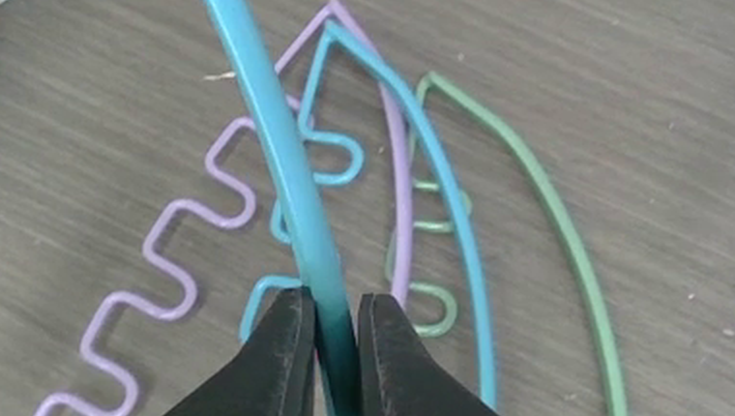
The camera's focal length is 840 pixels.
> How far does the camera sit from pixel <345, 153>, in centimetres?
39.0
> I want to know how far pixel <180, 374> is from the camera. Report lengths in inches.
14.0
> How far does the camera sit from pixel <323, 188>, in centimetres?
38.4
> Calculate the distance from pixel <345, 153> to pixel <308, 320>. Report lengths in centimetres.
26.3
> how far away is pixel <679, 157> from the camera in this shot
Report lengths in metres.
0.393
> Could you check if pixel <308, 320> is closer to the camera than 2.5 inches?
no
